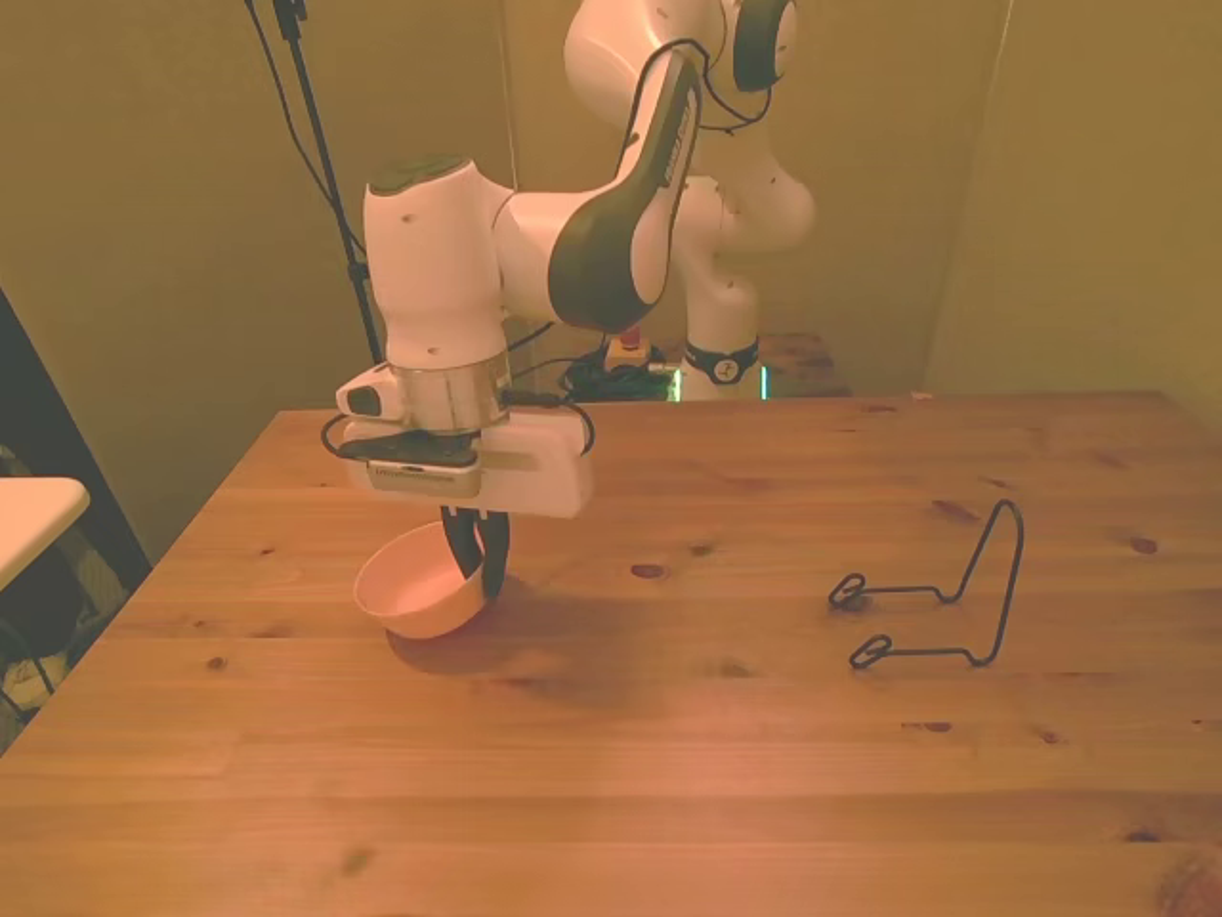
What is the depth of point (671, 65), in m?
0.59
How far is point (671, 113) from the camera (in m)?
0.57
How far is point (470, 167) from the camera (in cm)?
49.7
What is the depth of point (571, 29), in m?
0.65
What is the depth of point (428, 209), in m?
0.48
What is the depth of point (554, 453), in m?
0.55
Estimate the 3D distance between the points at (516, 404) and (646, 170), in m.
0.19
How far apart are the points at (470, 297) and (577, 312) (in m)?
0.08
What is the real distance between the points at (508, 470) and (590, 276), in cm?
15.7
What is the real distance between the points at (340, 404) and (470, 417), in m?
0.11
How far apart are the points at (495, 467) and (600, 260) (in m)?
0.17
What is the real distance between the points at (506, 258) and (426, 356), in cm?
9.4
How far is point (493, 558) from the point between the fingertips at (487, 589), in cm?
4.3
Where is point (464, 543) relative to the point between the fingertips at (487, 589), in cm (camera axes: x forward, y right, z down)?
-3.0, -1.4, -4.3
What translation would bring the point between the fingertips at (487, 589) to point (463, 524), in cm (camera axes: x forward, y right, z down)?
-3.8, -1.4, -5.9
